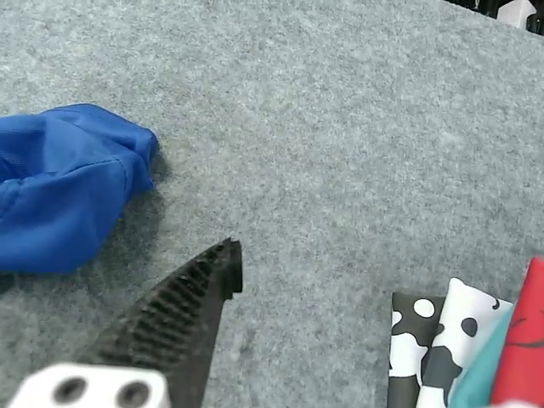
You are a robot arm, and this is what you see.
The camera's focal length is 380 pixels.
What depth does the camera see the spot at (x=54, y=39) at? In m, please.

Looks like 0.27 m.

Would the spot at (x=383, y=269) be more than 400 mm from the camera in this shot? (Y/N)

N.

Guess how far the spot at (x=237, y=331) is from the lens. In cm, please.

Maybe 22 cm.

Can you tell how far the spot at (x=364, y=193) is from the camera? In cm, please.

Roughly 23 cm.

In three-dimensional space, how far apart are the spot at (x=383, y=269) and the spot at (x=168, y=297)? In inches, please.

~6 in

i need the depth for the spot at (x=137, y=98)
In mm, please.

256 mm from the camera.

